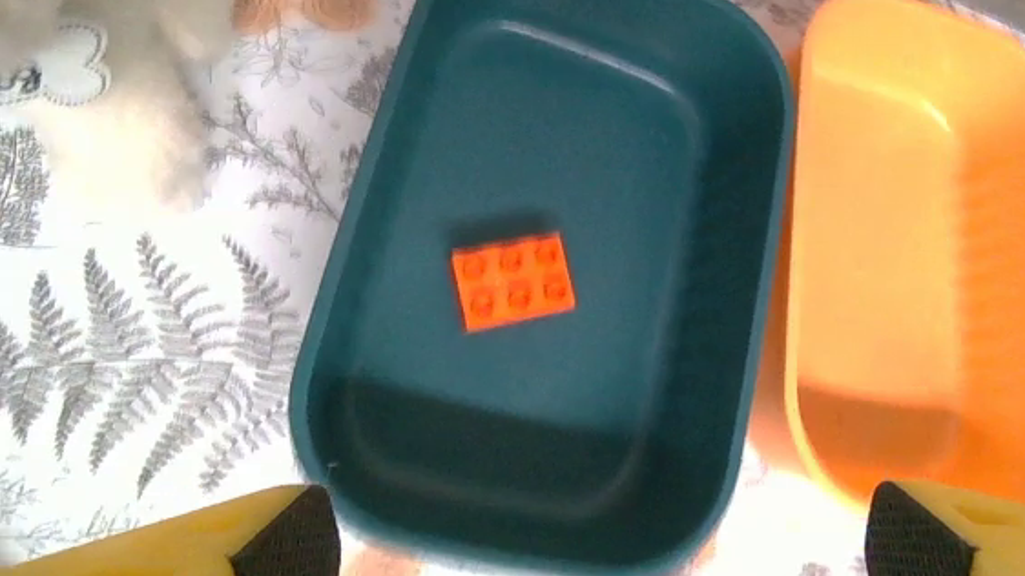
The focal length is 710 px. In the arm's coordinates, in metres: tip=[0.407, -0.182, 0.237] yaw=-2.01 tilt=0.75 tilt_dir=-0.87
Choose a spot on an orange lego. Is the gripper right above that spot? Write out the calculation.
Orange lego: at (513, 281)
Where the gripper would land: (412, 451)
Gap right in the picture ≈ 0.037 m
Gap up in the picture ≈ 0.068 m
Picture right, in the arm's axes = (cos(yaw), sin(yaw)) = (cos(-2.01), sin(-2.01)) = (-0.425, -0.905)
Picture up, in the arm's axes = (-sin(yaw), cos(yaw)) = (0.905, -0.425)
Move = gap right * picture right + gap up * picture up = 0.037 * (-0.425, -0.905) + 0.068 * (0.905, -0.425) = (0.046, -0.062) m
New position = tip + move = (0.407, -0.182) + (0.046, -0.062) = (0.453, -0.244) m
Length of the move = sqrt(0.046^2 + (-0.062)^2) = 0.077 m
Lined up (within 0.02 m)? 0.077 >= 0.02, so no
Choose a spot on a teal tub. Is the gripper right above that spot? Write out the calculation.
Teal tub: at (363, 310)
Where the gripper would land: (412, 451)
Gap right in the picture ≈ -0.022 m
Gap up in the picture ≈ 0.057 m
Picture right, in the arm's axes = (cos(yaw), sin(yaw)) = (cos(-2.01), sin(-2.01)) = (-0.425, -0.905)
Picture up, in the arm's axes = (-sin(yaw), cos(yaw)) = (0.905, -0.425)
Move = gap right * picture right + gap up * picture up = -0.022 * (-0.425, -0.905) + 0.057 * (0.905, -0.425) = (0.061, -0.004) m
New position = tip + move = (0.407, -0.182) + (0.061, -0.004) = (0.468, -0.186) m
Length of the move = sqrt(0.061^2 + (-0.004)^2) = 0.061 m
Lined up (within 0.02 m)? 0.061 >= 0.02, so no
